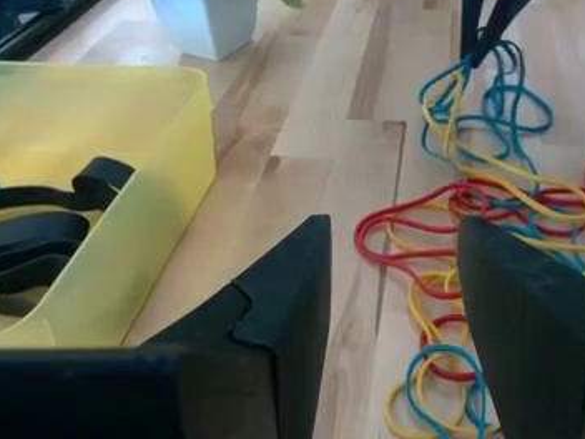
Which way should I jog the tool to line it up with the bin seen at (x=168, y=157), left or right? left
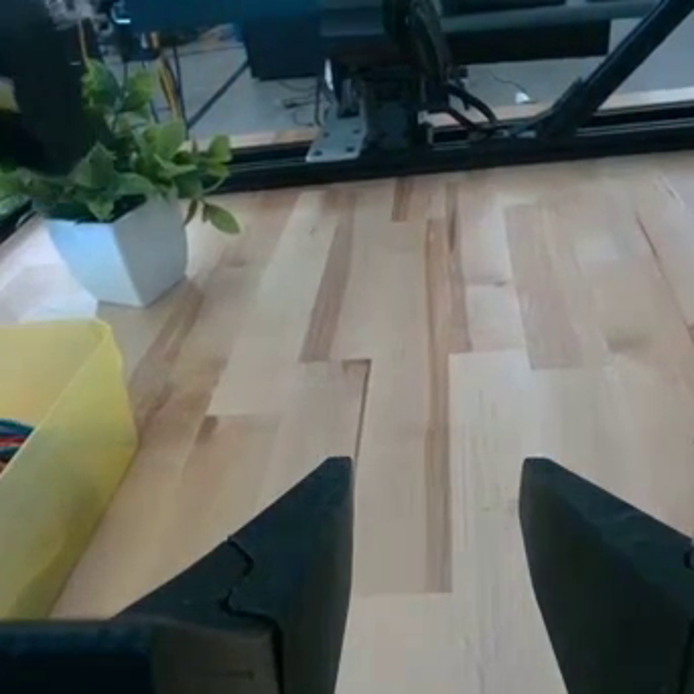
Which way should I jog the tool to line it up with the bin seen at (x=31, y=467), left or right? left
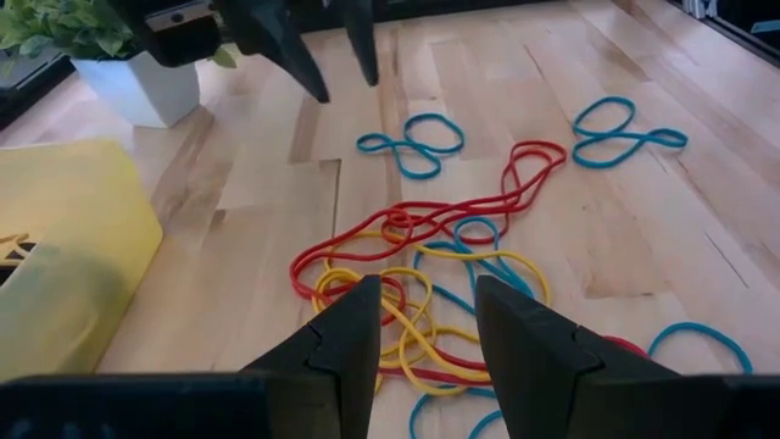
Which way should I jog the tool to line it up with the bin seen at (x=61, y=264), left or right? left
